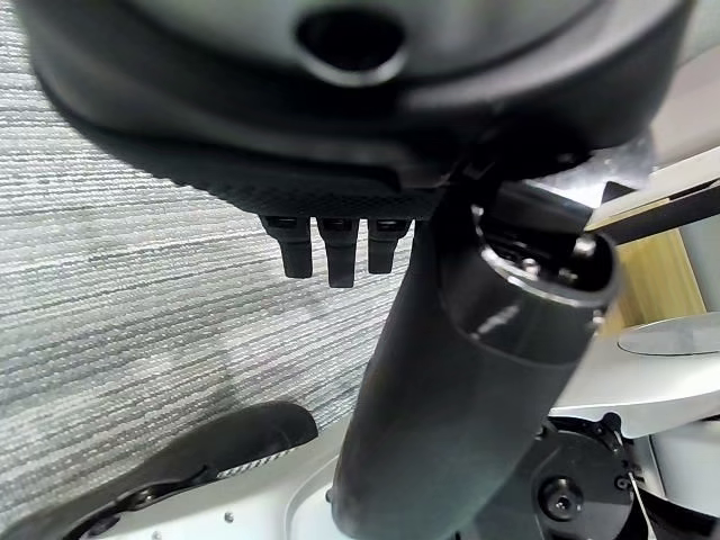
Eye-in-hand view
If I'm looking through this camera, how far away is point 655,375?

About 131 millimetres.

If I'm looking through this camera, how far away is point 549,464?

About 126 millimetres.

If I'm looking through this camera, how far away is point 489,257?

About 57 millimetres.

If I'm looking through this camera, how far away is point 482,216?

About 65 millimetres.

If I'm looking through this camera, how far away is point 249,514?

About 151 millimetres.

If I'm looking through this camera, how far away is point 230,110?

About 46 millimetres.

